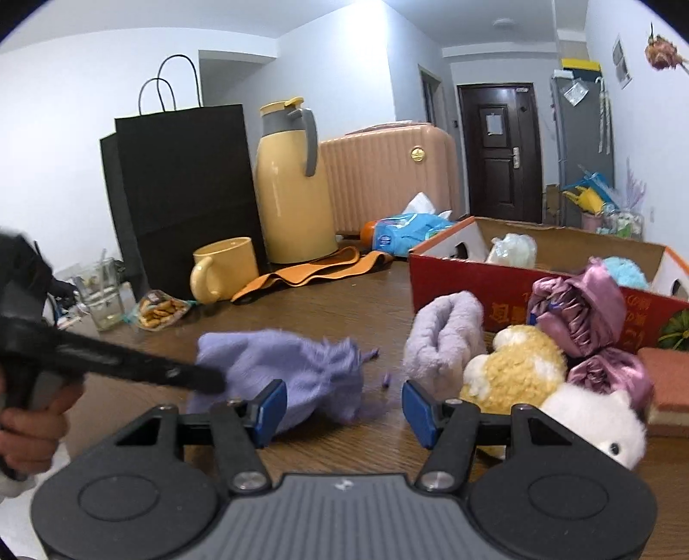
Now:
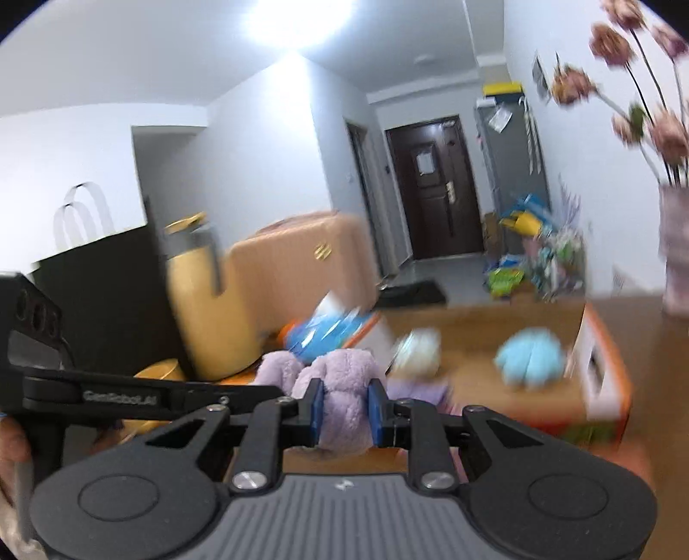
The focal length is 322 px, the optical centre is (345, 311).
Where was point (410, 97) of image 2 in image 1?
[485, 57]
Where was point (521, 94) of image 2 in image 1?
[599, 73]
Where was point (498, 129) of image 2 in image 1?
[573, 103]
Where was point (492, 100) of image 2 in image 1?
[569, 73]
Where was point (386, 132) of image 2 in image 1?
[459, 87]
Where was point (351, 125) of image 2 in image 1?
[424, 73]
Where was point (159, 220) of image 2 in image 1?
hidden
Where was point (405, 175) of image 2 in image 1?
[472, 132]
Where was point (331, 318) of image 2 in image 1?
[422, 214]
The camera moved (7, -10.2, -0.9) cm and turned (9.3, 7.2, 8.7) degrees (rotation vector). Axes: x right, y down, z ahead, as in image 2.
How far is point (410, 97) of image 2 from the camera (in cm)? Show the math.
Match in image 1: (485, 57)
Lens distortion: too large to triangulate
Depth by eye ≈ 397.4 cm
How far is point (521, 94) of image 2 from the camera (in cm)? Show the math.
Match in image 1: (599, 73)
Lens distortion: too large to triangulate
Depth by eye ≈ 215.5 cm
